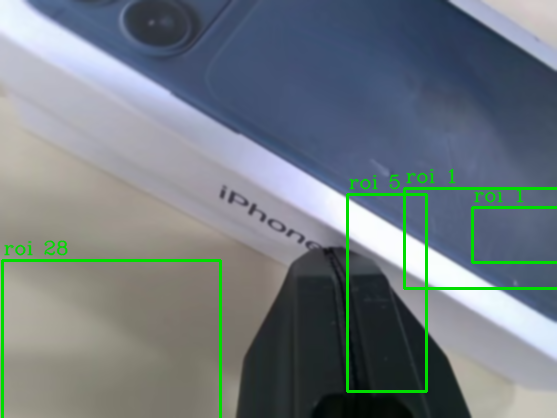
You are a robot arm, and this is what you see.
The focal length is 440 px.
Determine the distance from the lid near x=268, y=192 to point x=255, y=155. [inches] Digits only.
0.3

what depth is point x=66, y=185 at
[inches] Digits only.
4.6

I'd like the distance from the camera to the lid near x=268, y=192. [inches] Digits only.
3.4

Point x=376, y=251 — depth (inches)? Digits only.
3.4

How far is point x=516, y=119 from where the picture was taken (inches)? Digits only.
4.2

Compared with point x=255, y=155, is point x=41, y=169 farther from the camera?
yes

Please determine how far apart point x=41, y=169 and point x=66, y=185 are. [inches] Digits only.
0.3

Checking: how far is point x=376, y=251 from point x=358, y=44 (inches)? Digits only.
2.0

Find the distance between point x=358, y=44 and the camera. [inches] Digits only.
4.1

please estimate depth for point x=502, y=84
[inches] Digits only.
4.3

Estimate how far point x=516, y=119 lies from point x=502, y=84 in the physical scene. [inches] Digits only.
0.4

